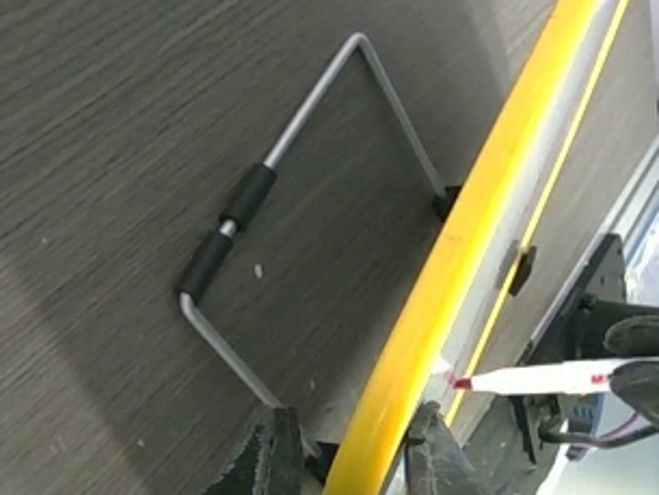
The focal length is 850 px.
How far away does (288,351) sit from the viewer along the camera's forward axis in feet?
1.131

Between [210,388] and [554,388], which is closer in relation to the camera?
[554,388]

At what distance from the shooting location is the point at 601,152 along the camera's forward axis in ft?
2.053

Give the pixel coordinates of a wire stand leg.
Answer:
[249, 197]

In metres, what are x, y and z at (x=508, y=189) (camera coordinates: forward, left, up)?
(0.143, -0.030, 0.010)

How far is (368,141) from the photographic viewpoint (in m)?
0.381

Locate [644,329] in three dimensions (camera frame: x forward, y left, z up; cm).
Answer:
(25.0, -9.5, -2.5)

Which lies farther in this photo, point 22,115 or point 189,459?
point 189,459

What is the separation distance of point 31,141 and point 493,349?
12.77 inches

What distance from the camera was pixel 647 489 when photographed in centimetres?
81.6

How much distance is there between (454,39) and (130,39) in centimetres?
21.1

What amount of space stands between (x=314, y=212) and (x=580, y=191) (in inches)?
12.12

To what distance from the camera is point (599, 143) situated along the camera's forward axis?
24.56 inches

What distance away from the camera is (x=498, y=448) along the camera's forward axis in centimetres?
51.6

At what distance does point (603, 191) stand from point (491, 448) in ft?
0.778

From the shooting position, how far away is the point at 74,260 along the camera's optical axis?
260 mm

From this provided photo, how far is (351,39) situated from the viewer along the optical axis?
36.2 cm

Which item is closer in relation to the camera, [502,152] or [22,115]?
[502,152]
